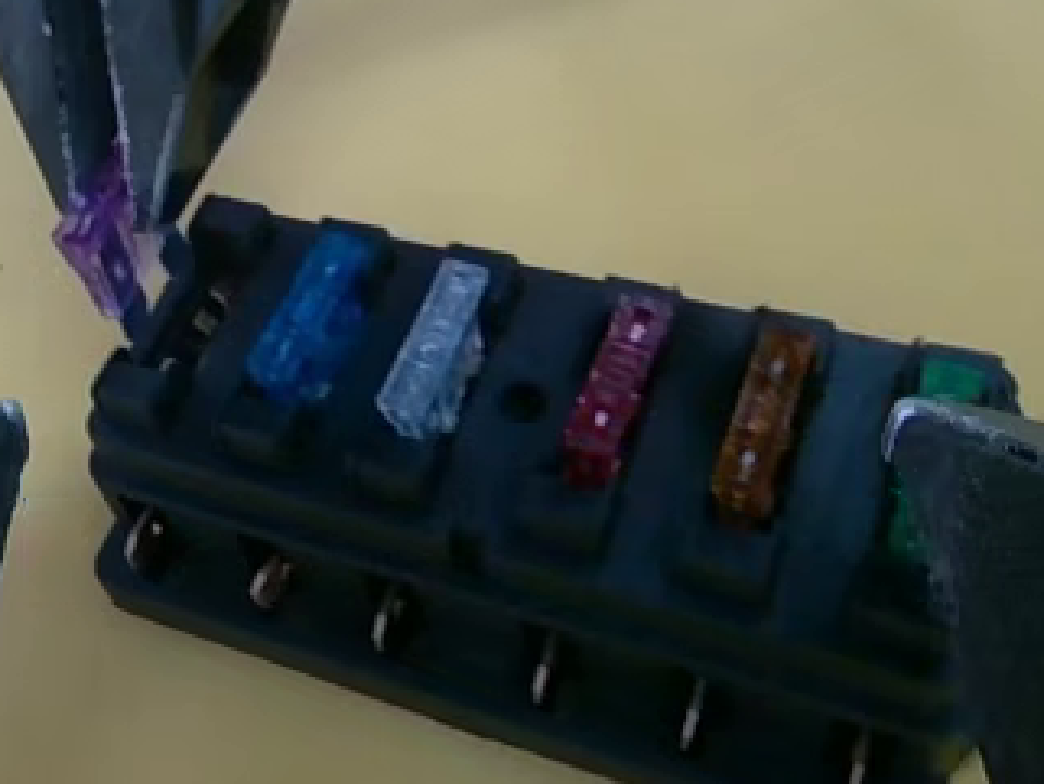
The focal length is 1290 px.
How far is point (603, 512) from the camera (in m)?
0.122
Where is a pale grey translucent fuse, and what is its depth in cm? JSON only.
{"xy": [434, 372], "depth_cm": 13.1}
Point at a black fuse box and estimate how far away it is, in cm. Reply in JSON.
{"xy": [749, 675], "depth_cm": 11.7}
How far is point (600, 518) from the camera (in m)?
0.122
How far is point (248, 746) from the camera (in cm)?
13.9
